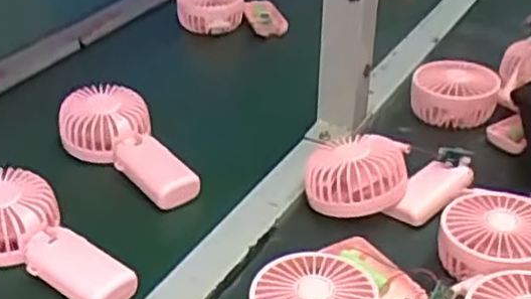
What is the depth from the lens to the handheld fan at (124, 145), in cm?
67.5
